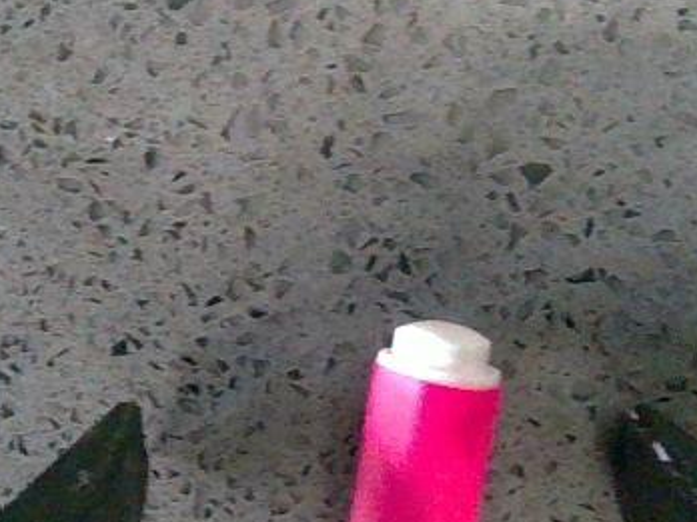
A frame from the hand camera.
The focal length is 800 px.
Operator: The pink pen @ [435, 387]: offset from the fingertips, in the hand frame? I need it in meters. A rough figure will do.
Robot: 0.01 m to the right / 0.01 m up / 0.00 m back
